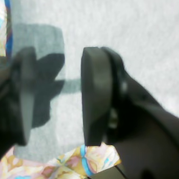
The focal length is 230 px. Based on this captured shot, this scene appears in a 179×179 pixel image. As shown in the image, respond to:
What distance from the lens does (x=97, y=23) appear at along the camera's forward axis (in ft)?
0.576

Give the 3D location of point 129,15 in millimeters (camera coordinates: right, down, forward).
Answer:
(32, -61, 191)

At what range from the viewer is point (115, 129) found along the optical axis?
100mm

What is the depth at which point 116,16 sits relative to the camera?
184mm

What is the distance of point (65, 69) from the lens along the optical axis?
0.174 m

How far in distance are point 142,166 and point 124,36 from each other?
127mm

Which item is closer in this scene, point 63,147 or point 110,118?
point 110,118

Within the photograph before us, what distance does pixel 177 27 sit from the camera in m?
0.219

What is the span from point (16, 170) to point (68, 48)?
0.112m

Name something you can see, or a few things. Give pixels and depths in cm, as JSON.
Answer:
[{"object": "T-shirt", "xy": [129, 14], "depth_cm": 19.1}]

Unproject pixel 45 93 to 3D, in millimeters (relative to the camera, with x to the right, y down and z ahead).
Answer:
(-34, 3, 177)

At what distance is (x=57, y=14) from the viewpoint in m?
0.161

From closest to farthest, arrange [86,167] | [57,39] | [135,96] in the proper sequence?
[135,96] → [57,39] → [86,167]

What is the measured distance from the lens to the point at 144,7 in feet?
0.649

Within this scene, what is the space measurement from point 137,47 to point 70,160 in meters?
0.118

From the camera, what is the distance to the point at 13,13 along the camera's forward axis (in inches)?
6.27

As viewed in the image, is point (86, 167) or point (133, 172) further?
point (86, 167)

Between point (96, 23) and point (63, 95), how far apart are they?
0.063 m
